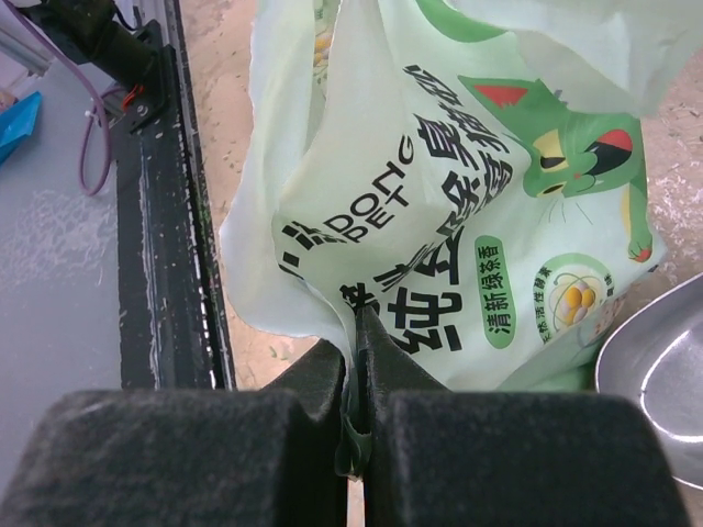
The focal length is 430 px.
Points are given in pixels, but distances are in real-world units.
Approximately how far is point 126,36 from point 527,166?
0.589 meters

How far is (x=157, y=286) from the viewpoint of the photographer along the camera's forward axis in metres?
0.439

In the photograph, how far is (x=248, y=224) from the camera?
100 millimetres

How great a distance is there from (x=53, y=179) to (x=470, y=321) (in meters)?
0.701

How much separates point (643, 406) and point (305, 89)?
23.2cm

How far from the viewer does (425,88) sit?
15.4 centimetres

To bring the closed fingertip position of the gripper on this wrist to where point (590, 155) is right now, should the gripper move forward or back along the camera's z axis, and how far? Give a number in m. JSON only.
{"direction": "forward", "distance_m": 0.022}

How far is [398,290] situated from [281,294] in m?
0.052

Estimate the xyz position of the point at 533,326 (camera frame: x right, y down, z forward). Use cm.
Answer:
(6.9, 2.3, 17.0)

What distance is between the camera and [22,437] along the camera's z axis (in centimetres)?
46.6

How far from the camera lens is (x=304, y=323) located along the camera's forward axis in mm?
106

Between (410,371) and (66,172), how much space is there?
0.704m

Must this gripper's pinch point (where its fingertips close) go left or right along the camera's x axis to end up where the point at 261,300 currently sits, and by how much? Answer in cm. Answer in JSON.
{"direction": "left", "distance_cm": 2.2}

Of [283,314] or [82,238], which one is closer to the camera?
[283,314]

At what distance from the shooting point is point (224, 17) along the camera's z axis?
55.9cm

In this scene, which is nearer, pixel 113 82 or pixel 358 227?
pixel 358 227

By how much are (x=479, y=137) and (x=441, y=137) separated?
20mm

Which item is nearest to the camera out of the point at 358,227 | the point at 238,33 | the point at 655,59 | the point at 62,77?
the point at 358,227

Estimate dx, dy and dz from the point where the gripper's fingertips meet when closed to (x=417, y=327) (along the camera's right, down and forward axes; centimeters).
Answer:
(2.2, 0.4, 0.0)

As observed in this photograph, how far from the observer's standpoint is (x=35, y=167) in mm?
677

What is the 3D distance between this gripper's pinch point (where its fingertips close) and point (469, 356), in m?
0.046

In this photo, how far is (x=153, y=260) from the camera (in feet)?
1.499

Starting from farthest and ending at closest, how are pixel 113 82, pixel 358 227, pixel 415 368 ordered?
pixel 113 82, pixel 358 227, pixel 415 368

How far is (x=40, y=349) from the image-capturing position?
505 millimetres

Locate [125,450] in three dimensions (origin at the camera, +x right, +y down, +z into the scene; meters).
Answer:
(-0.017, 0.014, 0.032)

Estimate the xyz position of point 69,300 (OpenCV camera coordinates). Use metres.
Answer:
(-0.344, 0.037, 0.508)

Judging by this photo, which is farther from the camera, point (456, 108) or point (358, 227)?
point (456, 108)
